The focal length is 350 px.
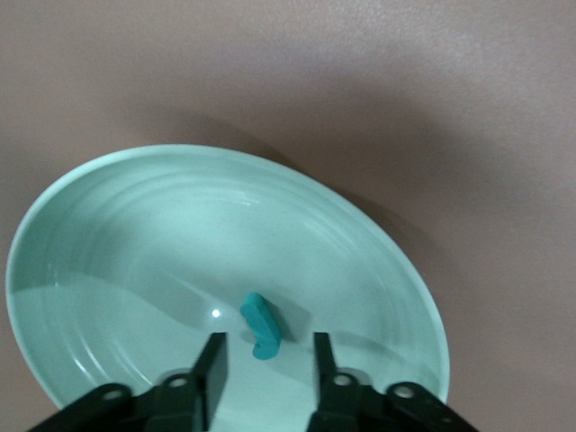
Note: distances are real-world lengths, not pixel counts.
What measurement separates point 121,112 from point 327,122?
8.4 centimetres

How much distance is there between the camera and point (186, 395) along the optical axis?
108mm

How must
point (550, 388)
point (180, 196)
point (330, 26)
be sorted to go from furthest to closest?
point (550, 388), point (180, 196), point (330, 26)

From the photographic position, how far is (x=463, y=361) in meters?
0.16

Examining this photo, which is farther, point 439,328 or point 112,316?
point 112,316

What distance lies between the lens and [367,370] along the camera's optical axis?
15.8 cm

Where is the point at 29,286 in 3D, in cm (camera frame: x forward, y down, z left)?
(15.5, 3.0, 11.7)

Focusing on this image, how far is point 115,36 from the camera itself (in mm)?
130

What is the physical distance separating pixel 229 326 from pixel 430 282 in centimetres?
9.4

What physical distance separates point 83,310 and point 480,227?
184mm

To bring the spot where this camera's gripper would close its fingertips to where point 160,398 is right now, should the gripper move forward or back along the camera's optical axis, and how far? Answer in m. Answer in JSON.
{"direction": "back", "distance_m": 0.056}

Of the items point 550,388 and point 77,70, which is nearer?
point 77,70

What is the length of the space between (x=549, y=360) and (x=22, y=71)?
256 mm

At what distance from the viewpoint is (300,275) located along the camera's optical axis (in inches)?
5.85

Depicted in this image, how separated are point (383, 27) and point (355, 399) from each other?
120 mm

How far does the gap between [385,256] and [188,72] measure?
0.10 metres

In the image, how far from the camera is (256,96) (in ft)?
0.43

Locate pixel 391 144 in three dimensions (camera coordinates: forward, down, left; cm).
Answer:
(12.8, -2.8, -3.7)

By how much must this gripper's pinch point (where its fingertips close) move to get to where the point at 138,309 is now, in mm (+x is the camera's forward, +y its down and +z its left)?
(7, -18, 65)

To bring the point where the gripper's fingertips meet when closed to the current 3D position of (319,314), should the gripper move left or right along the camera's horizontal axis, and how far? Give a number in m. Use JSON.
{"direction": "right", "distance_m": 0.023}

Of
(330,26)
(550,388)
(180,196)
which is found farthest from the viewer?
(550,388)

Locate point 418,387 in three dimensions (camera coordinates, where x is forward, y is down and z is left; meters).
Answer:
(0.109, 0.053, -0.040)

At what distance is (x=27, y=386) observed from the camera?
8.90 inches

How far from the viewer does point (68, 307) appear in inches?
6.59

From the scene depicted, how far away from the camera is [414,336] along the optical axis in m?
0.14

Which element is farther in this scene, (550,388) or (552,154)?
(550,388)

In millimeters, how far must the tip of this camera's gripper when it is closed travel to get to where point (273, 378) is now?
21
